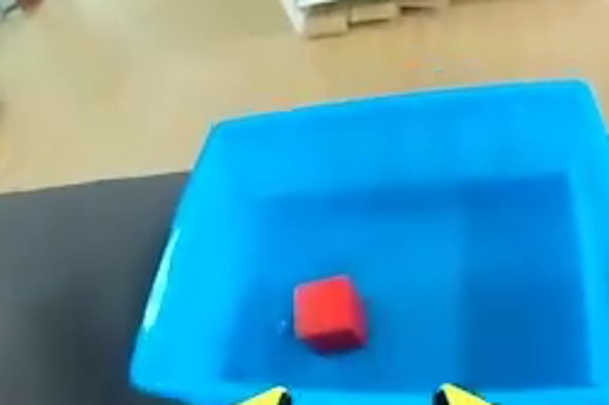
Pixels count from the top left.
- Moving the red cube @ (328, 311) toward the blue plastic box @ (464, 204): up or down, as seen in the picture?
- Up.
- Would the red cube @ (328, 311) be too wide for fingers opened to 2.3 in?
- Nope.
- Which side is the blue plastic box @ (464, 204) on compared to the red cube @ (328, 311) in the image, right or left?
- Right.
